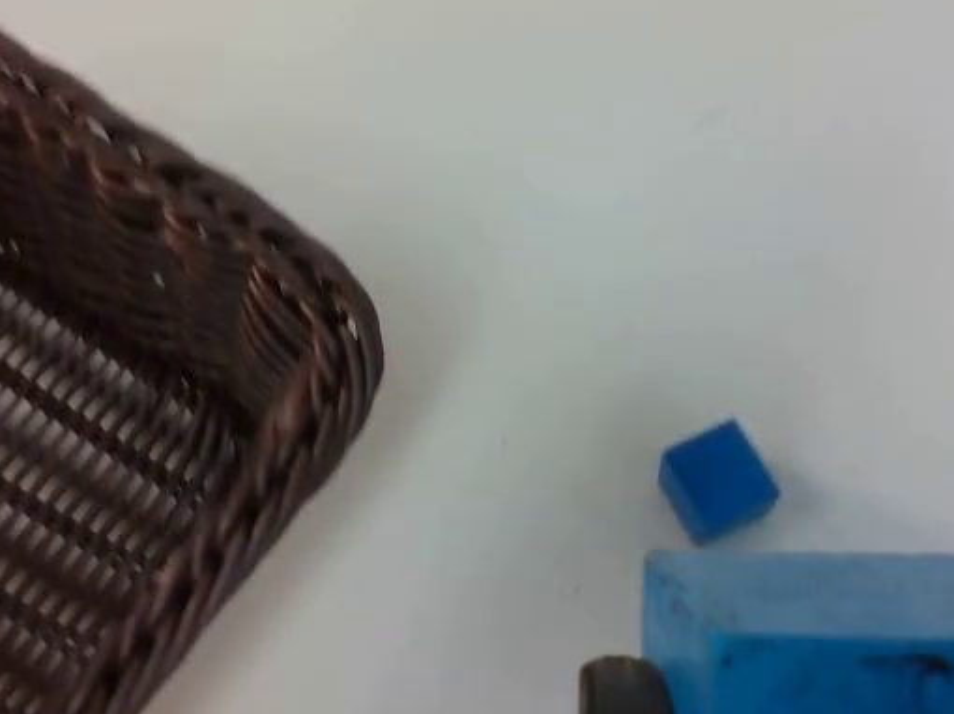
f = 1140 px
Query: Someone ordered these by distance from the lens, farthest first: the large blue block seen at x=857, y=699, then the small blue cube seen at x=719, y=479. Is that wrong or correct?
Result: Wrong
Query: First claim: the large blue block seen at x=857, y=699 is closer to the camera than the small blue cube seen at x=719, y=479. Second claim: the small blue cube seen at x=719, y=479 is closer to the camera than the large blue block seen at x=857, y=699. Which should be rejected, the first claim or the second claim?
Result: The second claim
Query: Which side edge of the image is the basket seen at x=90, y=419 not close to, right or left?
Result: Right
